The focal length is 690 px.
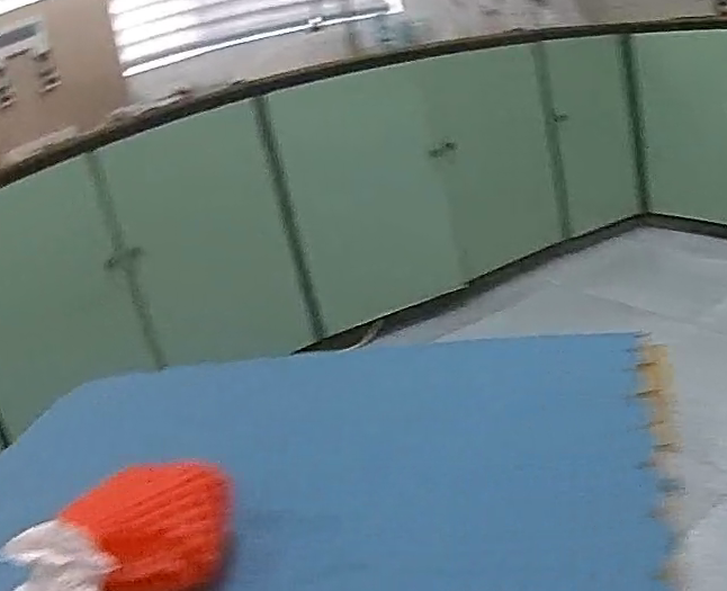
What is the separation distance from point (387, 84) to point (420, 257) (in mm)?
502

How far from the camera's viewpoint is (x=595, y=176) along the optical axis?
7.483ft

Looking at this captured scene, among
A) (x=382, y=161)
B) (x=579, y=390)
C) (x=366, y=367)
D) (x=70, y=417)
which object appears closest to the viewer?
(x=579, y=390)

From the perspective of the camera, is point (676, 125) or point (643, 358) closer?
point (643, 358)

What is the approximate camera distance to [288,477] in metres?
0.405

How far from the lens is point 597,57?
86.78 inches

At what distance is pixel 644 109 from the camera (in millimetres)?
2284

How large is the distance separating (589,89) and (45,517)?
2195mm

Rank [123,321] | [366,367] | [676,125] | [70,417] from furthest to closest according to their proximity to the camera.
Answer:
[676,125] → [123,321] → [70,417] → [366,367]

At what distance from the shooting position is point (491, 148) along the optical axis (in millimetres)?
2035

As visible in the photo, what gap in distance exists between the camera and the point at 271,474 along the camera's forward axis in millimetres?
414

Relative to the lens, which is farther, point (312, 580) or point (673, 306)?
point (673, 306)

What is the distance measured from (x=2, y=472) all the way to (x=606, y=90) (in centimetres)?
222.8

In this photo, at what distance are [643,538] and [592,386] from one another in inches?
5.83

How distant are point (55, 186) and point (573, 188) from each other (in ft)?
5.239

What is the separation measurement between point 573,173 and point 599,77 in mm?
371

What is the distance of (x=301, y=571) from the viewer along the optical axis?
1.046ft

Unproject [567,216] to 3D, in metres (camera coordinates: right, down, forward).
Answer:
(0.671, -0.279, 2.244)

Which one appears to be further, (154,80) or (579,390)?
(154,80)

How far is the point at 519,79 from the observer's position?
204.5 centimetres

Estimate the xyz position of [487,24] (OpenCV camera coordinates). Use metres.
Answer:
(0.445, -1.090, 2.562)

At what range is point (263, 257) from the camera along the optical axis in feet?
5.749

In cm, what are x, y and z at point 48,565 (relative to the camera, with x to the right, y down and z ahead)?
(-15.7, 12.0, 29.2)
